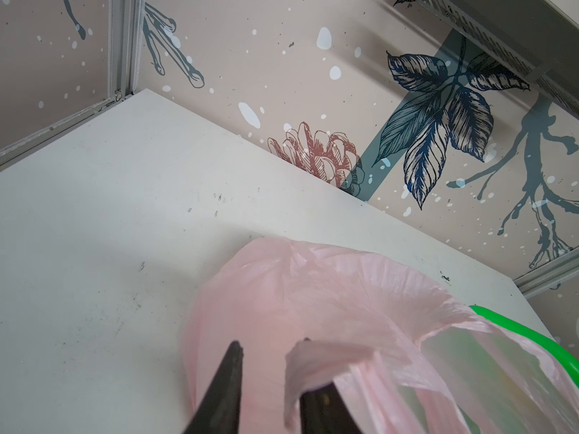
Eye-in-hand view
which one is more distant the surface at [514, 17] or the surface at [346, 33] surface at [346, 33]
Depth to the surface at [421, 35], please. (in cm) Digits only. 46.5
The surface at [328, 118] is how far from the surface at [339, 235]? (in cm) Digits only. 24.9
How far away does the surface at [414, 43] sit from the point where this was shot? (in cm) Digits only. 47.2
Determine whether the surface at [339, 235] is located at a distance greater than 80 cm from the camera. no
The surface at [187, 405] vs the surface at [328, 118]: is the first one nearer the camera? yes
I need the actual distance from the surface at [421, 35] to the surface at [346, 33], not the on-screen one. (in cm) Digits only. 13.4
Estimate the true distance between the surface at [187, 405] and the surface at [514, 17]. (in cm) Digits only. 53.5
